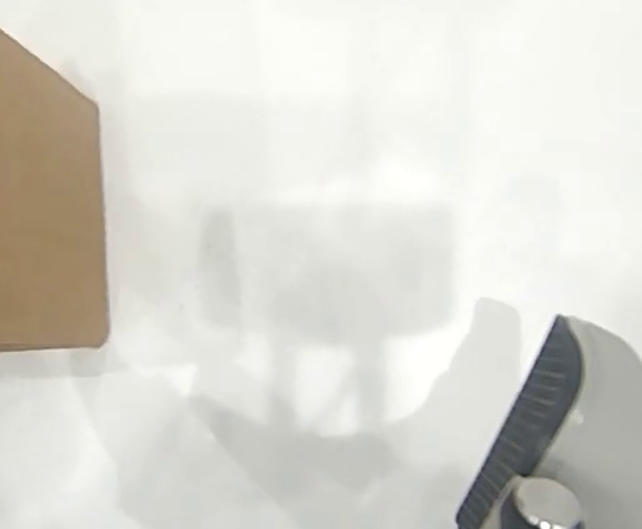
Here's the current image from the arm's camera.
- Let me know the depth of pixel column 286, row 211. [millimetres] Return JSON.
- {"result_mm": 177}
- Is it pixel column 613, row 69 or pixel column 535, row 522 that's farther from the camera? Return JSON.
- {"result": "pixel column 613, row 69"}
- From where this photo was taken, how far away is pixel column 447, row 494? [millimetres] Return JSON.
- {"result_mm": 164}
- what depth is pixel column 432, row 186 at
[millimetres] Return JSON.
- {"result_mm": 172}
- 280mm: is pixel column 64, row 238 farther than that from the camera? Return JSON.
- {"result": false}
